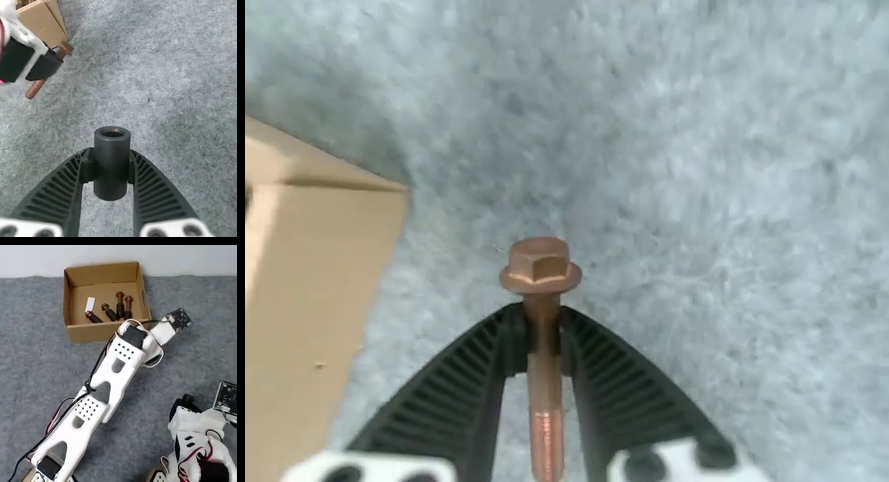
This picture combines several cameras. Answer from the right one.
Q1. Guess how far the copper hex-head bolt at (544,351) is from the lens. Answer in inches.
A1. 4.8 in

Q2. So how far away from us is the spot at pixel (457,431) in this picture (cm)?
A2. 8.0 cm

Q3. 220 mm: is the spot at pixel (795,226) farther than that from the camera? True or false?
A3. false

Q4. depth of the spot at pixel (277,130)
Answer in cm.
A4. 17.4 cm

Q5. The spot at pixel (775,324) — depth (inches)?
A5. 6.2 in

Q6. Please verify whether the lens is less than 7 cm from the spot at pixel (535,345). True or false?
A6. false

